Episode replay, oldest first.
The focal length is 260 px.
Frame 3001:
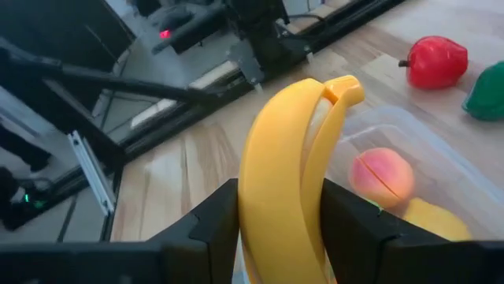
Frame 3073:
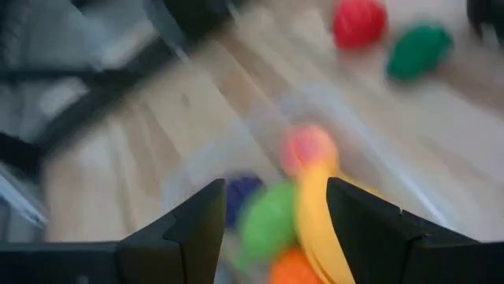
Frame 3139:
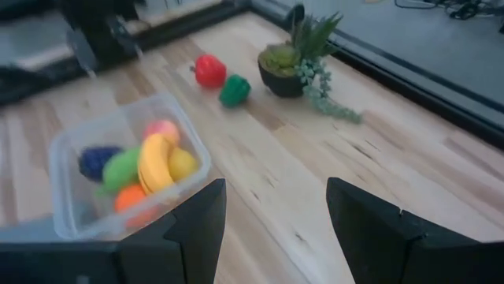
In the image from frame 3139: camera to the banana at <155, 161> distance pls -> Roughly 31 cm.
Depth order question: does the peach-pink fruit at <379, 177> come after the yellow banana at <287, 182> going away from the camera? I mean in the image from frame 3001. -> yes
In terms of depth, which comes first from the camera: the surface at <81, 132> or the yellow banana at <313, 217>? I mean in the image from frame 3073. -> The yellow banana at <313, 217> is closer.
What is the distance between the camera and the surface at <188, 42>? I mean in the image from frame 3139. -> It's 60 cm away.
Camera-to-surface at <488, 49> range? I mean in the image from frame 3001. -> I'd estimate 30 cm.
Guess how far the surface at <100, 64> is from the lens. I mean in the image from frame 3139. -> Around 53 cm.
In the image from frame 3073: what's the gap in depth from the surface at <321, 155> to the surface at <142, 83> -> by 21 cm
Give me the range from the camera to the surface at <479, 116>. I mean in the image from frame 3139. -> About 37 cm.
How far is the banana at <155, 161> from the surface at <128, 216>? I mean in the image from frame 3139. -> Best guess: 7 cm.
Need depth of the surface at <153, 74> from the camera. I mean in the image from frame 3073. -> Roughly 42 cm from the viewpoint.
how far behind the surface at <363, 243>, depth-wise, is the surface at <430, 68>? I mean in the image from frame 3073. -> Depth difference is 16 cm.
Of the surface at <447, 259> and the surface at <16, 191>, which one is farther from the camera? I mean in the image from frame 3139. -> The surface at <16, 191> is further away.
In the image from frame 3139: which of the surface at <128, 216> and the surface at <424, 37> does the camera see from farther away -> The surface at <424, 37>, I'd say.
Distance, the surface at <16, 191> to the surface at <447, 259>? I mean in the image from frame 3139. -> About 49 cm, straight-line.
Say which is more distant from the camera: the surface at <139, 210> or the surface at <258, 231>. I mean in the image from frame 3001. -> The surface at <139, 210>, it's more distant.
